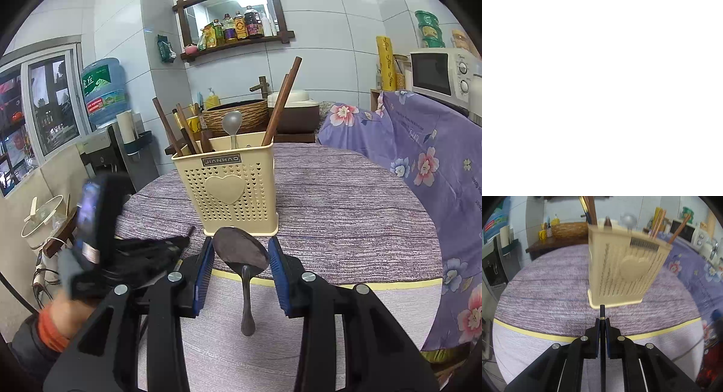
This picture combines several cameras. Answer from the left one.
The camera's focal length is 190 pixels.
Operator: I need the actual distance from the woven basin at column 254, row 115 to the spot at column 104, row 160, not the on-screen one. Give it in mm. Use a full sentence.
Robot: The woven basin at column 254, row 115 and the spot at column 104, row 160 are 880 millimeters apart.
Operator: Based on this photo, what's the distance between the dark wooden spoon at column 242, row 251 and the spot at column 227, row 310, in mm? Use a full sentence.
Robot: Taking depth into account, the dark wooden spoon at column 242, row 251 and the spot at column 227, row 310 are 147 millimeters apart.
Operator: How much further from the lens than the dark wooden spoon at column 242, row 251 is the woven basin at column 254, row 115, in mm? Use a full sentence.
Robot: Depth-wise, the woven basin at column 254, row 115 exceeds the dark wooden spoon at column 242, row 251 by 740 millimeters.
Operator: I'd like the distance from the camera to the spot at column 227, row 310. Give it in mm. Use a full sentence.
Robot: The range from the camera to the spot at column 227, row 310 is 204 millimeters.
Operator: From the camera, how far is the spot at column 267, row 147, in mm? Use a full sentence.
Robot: The depth of the spot at column 267, row 147 is 217 millimeters.
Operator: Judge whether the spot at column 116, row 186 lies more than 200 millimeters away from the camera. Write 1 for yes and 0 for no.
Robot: 0
